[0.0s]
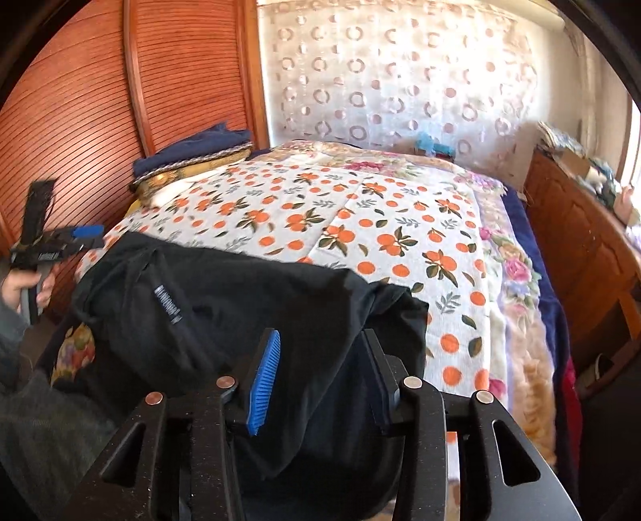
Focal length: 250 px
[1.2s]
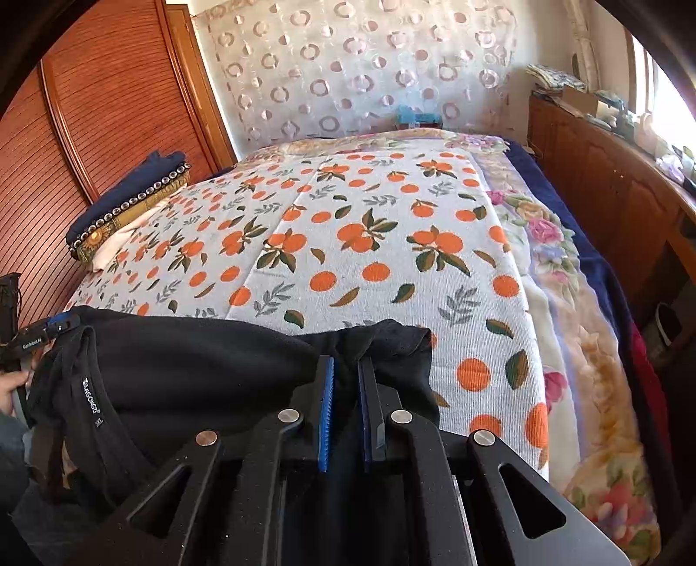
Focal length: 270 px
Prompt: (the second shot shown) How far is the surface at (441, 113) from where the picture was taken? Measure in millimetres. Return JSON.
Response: {"result_mm": 1536}

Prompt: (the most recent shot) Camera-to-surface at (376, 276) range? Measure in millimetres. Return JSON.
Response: {"result_mm": 211}

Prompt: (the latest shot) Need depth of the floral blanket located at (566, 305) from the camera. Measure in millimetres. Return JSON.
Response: {"result_mm": 431}

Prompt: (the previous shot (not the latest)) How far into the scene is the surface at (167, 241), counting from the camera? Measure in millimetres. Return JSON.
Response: {"result_mm": 325}

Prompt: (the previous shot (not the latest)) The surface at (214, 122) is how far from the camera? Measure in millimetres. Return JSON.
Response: {"result_mm": 1023}

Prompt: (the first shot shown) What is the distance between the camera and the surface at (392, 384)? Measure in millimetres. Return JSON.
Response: {"result_mm": 76}

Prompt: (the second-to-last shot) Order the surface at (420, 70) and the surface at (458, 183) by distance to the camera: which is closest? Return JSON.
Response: {"result": "surface at (458, 183)"}

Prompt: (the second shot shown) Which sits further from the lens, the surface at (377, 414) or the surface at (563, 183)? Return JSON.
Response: {"result": "surface at (563, 183)"}

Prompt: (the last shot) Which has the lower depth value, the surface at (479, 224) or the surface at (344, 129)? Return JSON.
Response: {"result": "surface at (479, 224)"}

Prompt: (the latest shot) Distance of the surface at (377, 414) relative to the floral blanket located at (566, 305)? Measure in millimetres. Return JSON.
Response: {"result_mm": 567}

